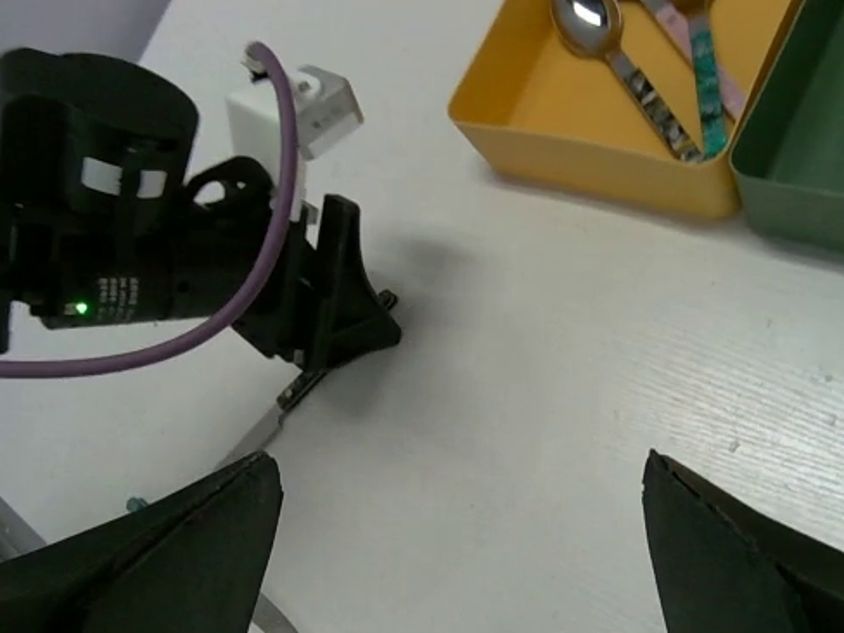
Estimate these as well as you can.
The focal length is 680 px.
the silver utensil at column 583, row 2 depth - 441 millimeters
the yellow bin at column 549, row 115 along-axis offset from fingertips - 354 millimeters
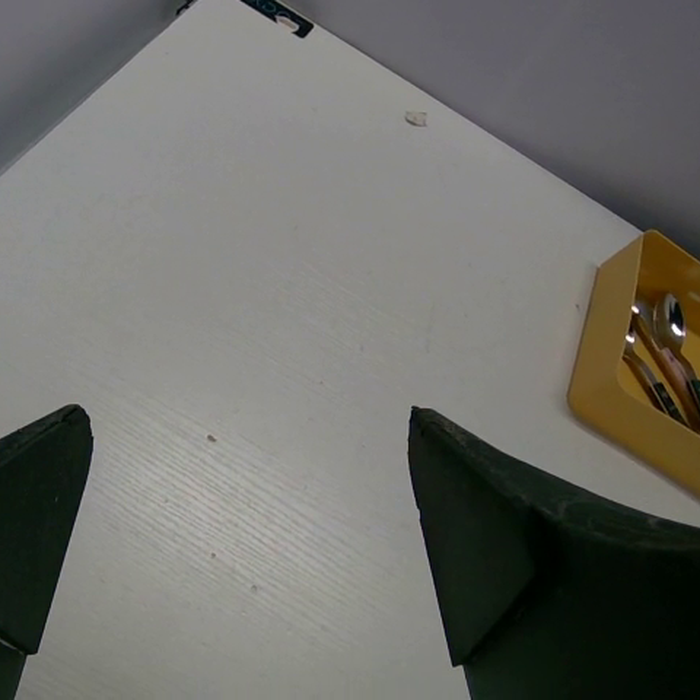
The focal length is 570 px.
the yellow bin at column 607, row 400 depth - 485 millimeters
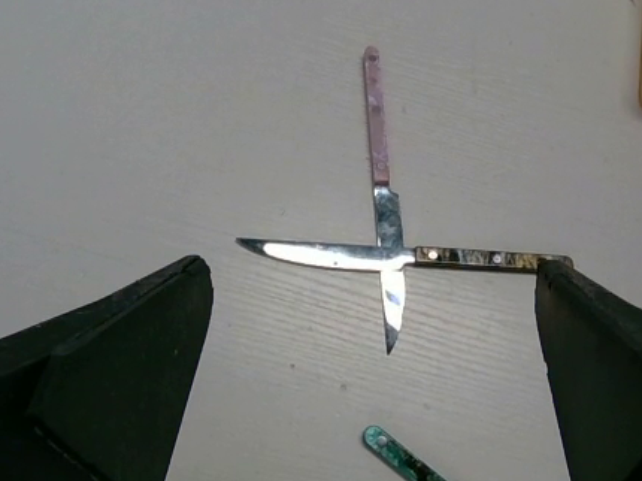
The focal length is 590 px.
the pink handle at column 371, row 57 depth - 462 millimeters
